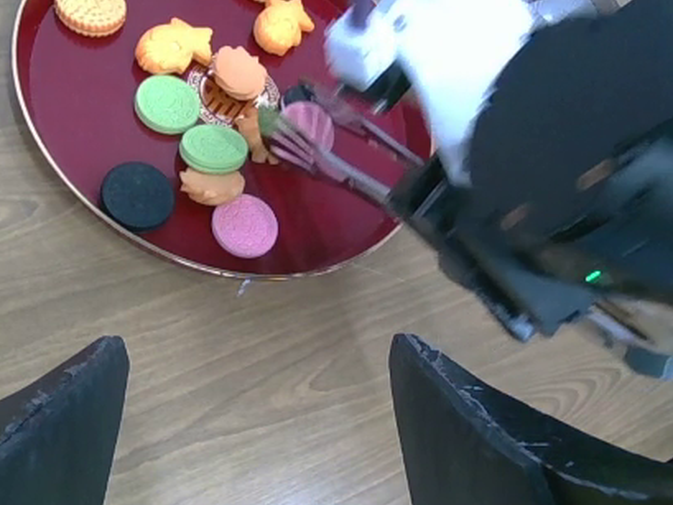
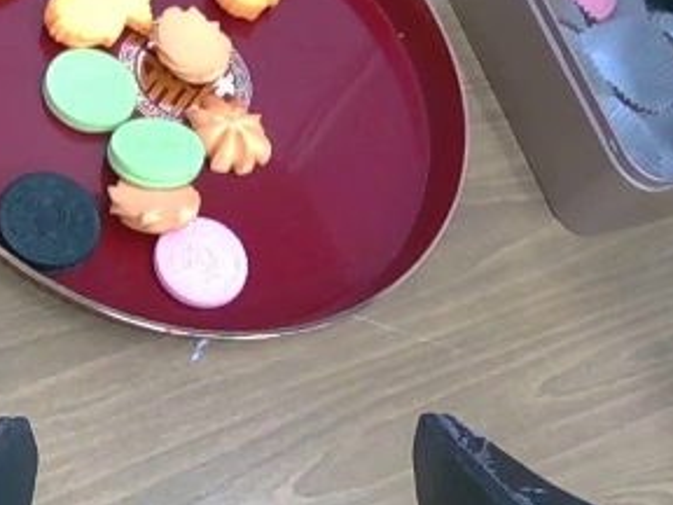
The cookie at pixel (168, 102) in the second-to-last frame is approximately 4.3 cm in width.
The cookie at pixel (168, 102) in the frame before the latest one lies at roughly 42.9 cm from the camera.
